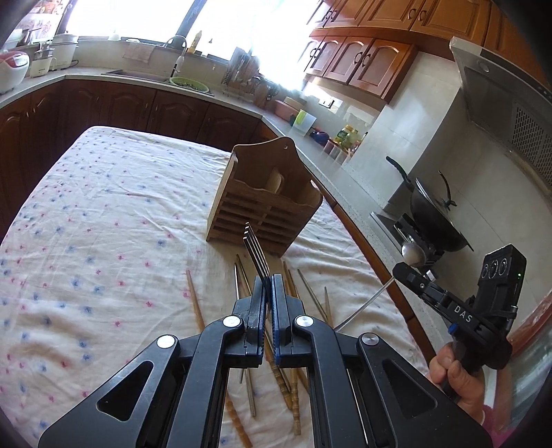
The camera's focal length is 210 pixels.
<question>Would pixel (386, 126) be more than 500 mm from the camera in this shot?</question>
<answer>Yes</answer>
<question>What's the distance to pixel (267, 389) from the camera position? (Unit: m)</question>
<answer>About 0.192 m</answer>
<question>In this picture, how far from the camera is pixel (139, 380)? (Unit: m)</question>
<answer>About 0.044 m</answer>
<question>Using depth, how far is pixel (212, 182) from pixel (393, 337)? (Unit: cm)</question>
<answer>About 52.8 cm</answer>
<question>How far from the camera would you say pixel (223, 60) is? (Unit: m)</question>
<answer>About 1.381 m</answer>
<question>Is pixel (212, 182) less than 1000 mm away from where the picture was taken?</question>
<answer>Yes</answer>
